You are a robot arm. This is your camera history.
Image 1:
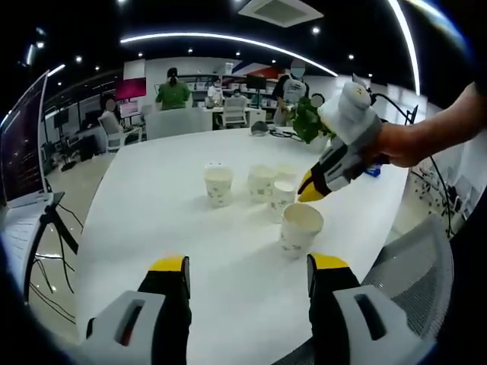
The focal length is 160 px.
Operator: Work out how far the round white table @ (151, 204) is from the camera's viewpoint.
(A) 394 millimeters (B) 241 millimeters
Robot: (A) 394 millimeters
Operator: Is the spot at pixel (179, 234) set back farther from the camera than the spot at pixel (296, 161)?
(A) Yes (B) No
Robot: (B) No
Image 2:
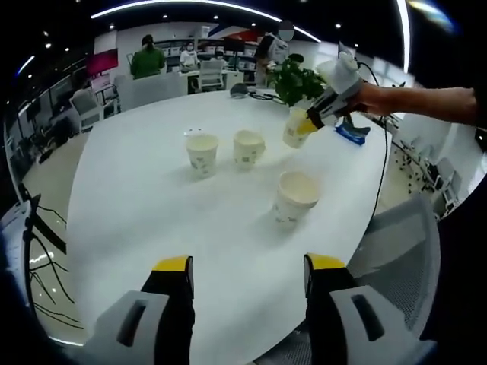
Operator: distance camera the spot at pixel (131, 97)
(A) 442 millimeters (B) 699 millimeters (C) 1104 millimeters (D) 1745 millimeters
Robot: (B) 699 millimeters
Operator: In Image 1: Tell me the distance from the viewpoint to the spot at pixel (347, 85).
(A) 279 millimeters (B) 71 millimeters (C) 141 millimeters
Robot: (C) 141 millimeters
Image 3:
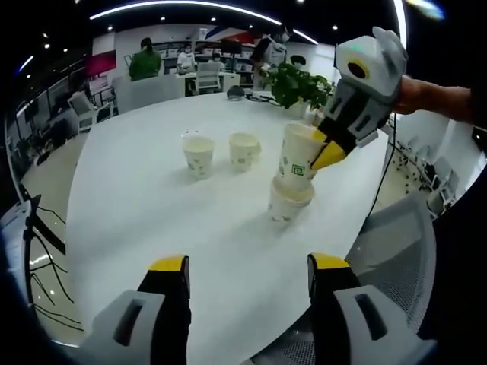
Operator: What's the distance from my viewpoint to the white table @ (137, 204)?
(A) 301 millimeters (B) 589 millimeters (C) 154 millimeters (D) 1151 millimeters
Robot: (A) 301 millimeters
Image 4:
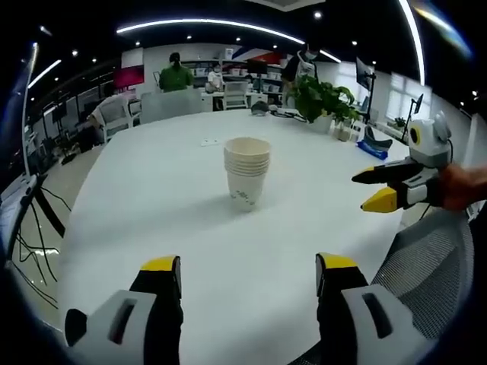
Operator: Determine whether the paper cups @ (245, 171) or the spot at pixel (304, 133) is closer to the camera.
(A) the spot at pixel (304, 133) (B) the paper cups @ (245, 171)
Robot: (B) the paper cups @ (245, 171)
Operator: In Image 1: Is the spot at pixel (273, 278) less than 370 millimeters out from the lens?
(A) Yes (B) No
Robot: (A) Yes
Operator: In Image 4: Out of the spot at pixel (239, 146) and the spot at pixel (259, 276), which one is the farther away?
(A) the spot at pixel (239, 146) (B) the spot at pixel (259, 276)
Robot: (A) the spot at pixel (239, 146)
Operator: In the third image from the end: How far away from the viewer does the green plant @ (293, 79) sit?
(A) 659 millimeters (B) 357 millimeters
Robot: (A) 659 millimeters
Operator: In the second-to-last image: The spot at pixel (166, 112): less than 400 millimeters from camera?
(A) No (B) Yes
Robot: (A) No
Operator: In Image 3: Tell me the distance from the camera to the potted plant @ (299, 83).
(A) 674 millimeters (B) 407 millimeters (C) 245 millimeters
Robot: (A) 674 millimeters
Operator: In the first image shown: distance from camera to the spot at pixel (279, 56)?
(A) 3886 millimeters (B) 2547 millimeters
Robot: (A) 3886 millimeters
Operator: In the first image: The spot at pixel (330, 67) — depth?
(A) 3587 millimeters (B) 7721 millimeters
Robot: (A) 3587 millimeters
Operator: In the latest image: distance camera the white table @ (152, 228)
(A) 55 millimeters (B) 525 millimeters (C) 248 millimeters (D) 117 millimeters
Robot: (C) 248 millimeters
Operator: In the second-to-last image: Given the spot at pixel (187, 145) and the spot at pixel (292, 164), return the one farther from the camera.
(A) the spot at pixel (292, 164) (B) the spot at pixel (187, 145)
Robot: (B) the spot at pixel (187, 145)
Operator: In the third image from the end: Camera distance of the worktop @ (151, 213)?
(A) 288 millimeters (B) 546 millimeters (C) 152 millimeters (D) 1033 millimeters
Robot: (A) 288 millimeters
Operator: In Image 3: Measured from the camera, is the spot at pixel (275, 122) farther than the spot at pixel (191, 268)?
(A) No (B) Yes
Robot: (B) Yes
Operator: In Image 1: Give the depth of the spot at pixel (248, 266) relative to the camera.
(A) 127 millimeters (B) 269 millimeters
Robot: (B) 269 millimeters
